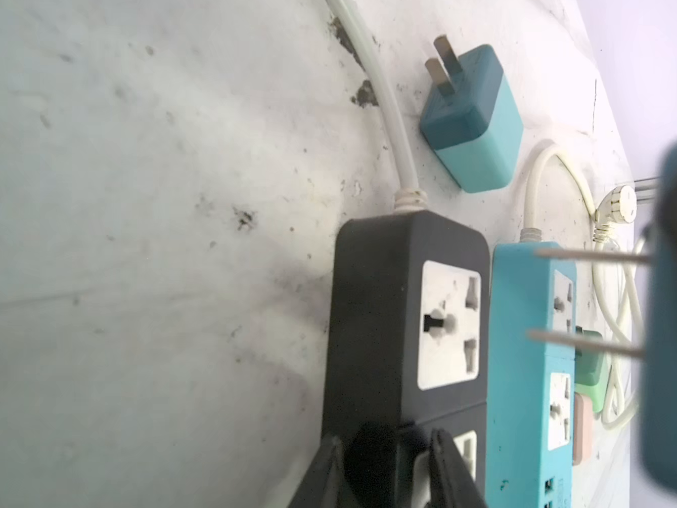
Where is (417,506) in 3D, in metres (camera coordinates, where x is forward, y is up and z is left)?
(0.087, -0.062, -0.021)

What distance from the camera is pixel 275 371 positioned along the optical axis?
0.099 metres

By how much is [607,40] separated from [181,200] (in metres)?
0.513

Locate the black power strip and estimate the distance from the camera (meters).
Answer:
(384, 285), 0.094 meters

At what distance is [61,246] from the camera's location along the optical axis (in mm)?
74

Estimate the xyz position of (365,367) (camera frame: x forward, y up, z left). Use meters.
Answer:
(0.094, -0.029, -0.008)

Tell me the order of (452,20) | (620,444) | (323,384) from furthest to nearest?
(620,444), (452,20), (323,384)

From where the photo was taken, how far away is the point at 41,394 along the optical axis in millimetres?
71

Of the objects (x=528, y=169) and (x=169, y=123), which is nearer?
(x=169, y=123)

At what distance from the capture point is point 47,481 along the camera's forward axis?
7.1 centimetres

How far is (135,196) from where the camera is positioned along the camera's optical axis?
8.2 centimetres

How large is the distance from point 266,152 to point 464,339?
0.264ft

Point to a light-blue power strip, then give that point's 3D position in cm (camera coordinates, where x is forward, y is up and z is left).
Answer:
[520, 380], at (15.5, -5.8, -8.9)

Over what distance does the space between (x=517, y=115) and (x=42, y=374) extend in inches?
7.18

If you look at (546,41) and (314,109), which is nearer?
(314,109)

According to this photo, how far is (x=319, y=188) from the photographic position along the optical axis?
0.368 ft

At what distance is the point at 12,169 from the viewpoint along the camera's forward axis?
71 mm

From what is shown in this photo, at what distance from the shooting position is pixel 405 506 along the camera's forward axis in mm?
84

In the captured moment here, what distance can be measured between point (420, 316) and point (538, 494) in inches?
4.64
